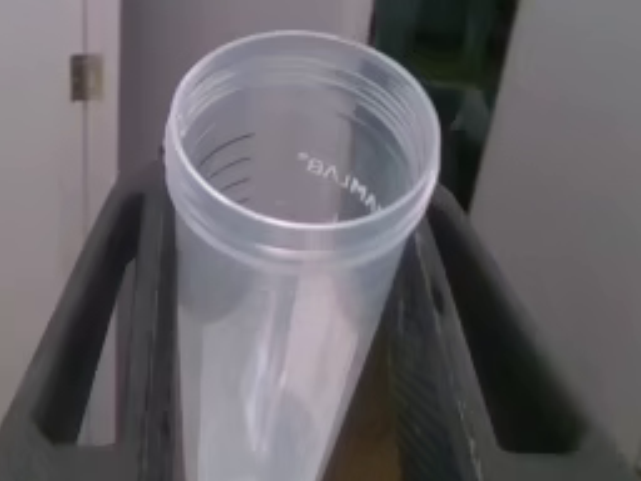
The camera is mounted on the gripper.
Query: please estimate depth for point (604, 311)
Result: 4.7 ft
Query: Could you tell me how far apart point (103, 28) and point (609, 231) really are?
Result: 3.0 ft
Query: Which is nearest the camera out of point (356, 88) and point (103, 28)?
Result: point (356, 88)
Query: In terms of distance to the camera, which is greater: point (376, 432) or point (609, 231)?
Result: point (376, 432)
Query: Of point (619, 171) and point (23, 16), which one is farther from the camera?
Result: point (619, 171)
